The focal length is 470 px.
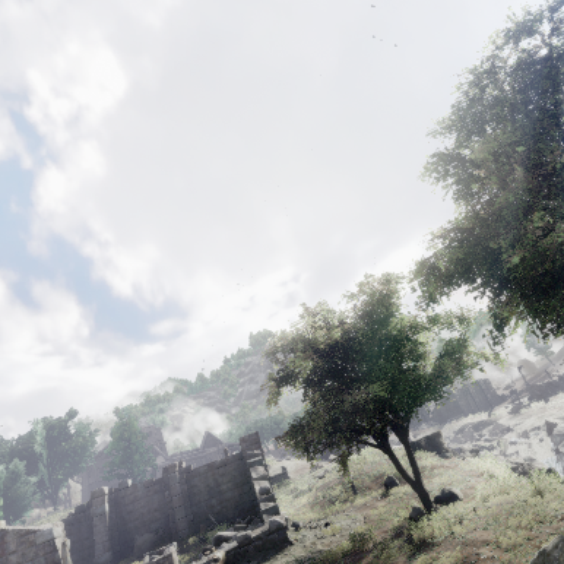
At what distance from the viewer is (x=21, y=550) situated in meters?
20.5

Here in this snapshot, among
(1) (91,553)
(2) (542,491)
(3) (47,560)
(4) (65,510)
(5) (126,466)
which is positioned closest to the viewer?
(2) (542,491)

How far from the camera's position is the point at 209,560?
67.5 ft

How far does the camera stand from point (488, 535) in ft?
47.2

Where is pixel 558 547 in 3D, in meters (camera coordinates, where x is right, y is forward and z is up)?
(5.50, 9.88, -5.19)

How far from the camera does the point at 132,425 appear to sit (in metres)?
47.5

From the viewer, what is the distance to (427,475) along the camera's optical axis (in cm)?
2652

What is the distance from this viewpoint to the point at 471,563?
13.2m

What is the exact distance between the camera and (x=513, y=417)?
7019cm

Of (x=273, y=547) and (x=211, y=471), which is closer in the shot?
(x=273, y=547)

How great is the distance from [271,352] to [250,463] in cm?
915

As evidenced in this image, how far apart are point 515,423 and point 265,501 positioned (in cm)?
5609

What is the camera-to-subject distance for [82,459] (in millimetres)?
61218

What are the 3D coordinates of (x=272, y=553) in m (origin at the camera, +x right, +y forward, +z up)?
(-0.38, 20.64, -11.03)

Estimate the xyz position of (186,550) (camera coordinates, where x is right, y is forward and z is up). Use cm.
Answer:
(-475, 2492, -1316)

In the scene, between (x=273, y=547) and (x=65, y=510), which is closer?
(x=273, y=547)

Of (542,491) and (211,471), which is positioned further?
(211,471)

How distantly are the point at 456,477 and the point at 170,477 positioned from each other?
656 inches

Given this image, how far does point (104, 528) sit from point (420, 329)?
21674 mm

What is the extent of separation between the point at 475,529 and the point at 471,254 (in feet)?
31.4

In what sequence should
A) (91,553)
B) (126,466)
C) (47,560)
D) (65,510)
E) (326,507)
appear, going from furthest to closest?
(126,466), (65,510), (91,553), (326,507), (47,560)

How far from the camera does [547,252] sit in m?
7.76

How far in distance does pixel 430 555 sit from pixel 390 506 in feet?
25.5
